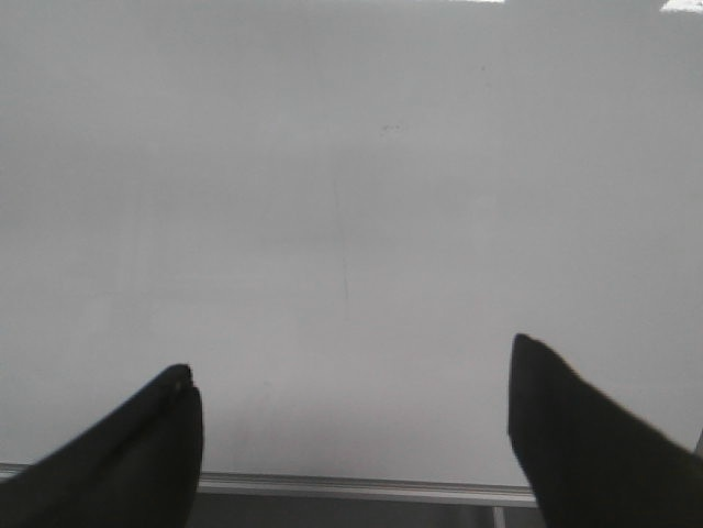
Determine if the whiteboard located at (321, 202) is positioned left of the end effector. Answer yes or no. Yes.
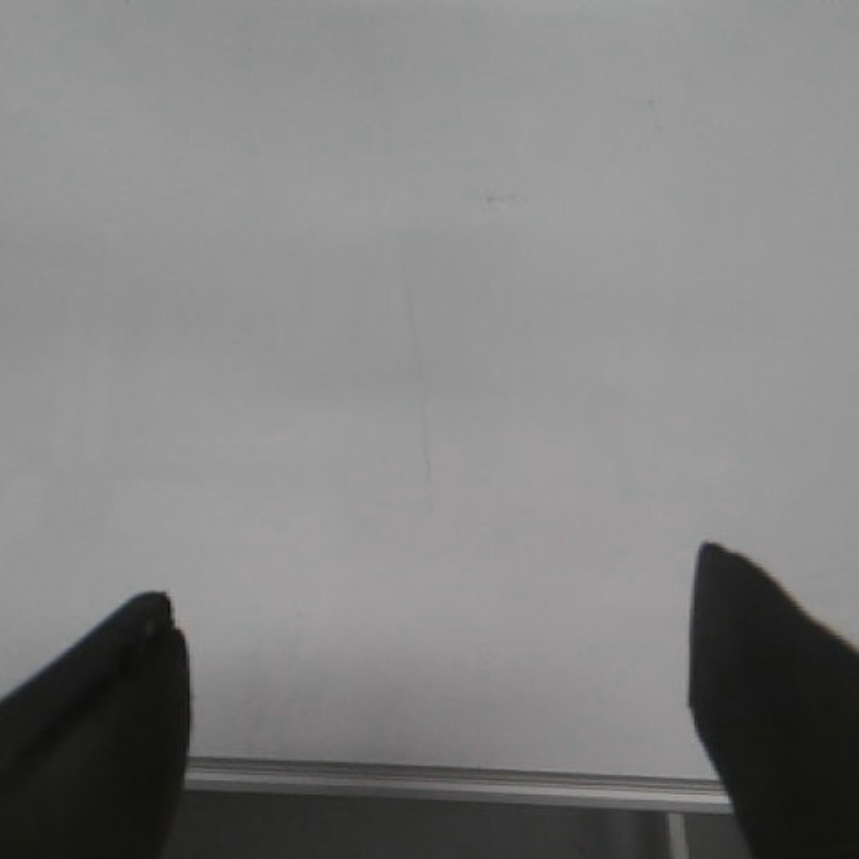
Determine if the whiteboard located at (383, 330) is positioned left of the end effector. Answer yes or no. Yes.
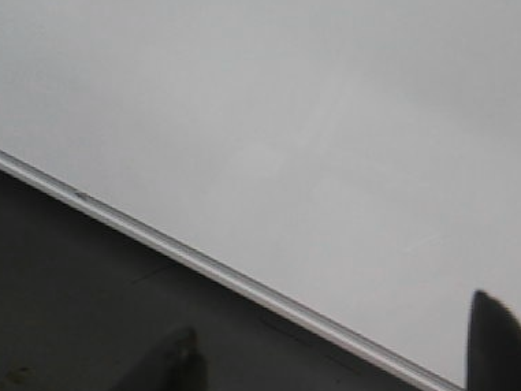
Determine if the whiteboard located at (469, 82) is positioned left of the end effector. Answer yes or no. No.
